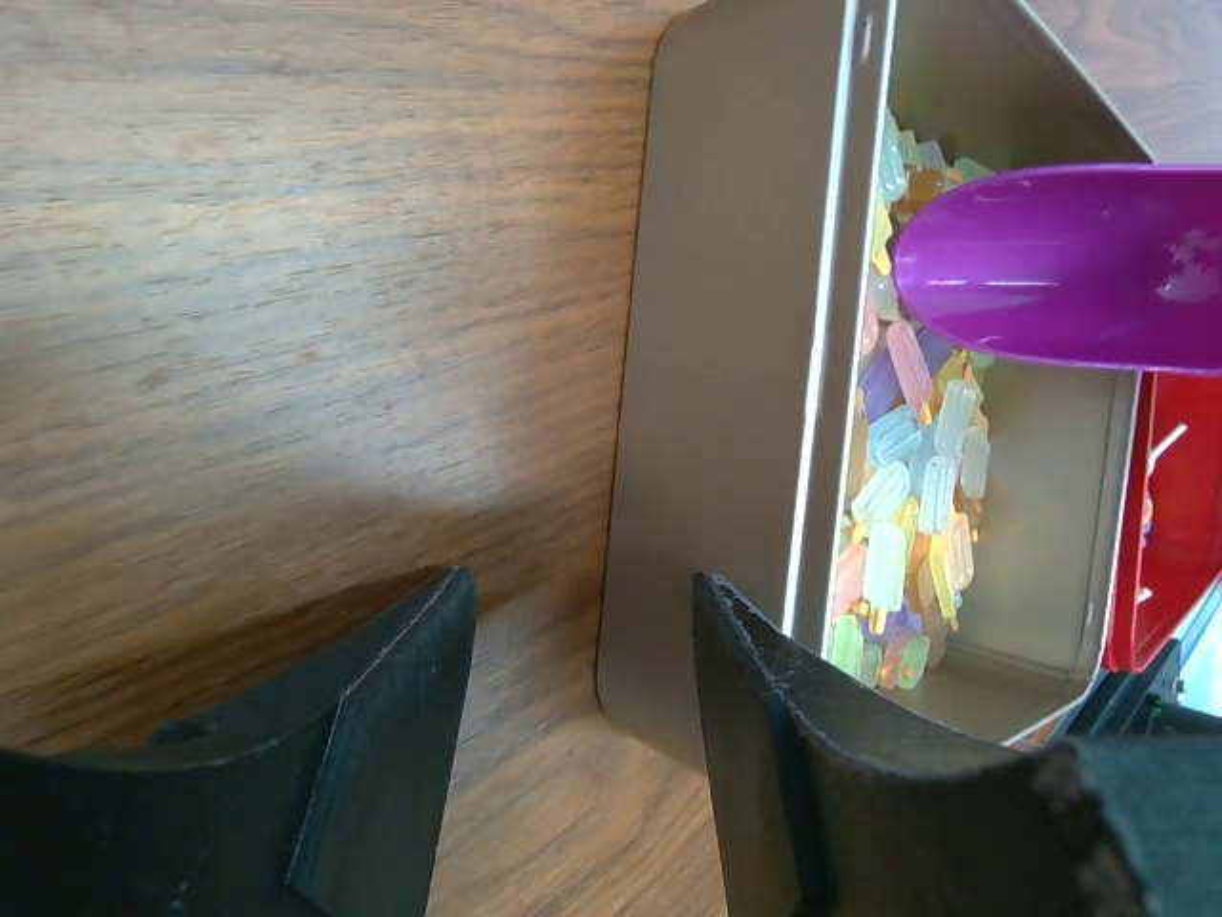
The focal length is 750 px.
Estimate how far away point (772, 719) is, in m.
0.079
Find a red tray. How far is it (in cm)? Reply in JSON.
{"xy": [1177, 564], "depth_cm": 40.2}
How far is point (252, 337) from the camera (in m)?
0.121
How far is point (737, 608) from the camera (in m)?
0.121
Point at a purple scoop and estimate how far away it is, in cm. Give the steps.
Position in the image: (1079, 266)
Edges: (1058, 167), (1058, 362)
Size in pixels = 362 - 167 = 195 px
Real size ~ 5.1 cm
Depth = focal length * real size / size in pixels = 750 * 5.1 / 195 = 19.6 cm
